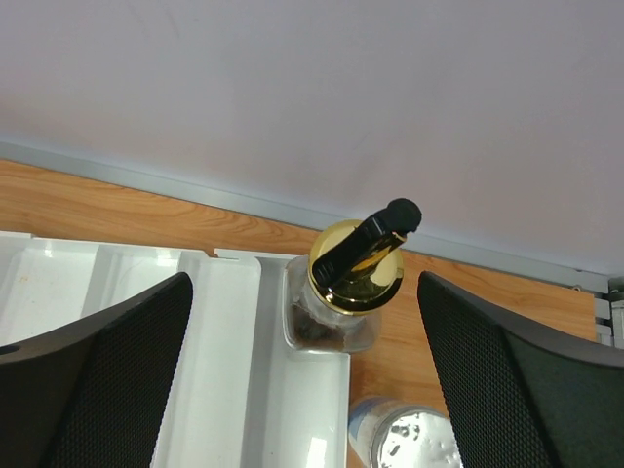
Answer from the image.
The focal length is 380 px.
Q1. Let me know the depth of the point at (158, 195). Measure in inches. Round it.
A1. 17 in

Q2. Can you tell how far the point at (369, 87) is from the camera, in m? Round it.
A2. 0.25 m

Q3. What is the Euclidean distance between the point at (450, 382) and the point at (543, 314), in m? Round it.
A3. 0.36 m

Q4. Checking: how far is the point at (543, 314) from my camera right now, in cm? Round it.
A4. 40 cm

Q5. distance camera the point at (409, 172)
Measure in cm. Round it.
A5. 33 cm

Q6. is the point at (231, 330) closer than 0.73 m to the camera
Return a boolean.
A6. True

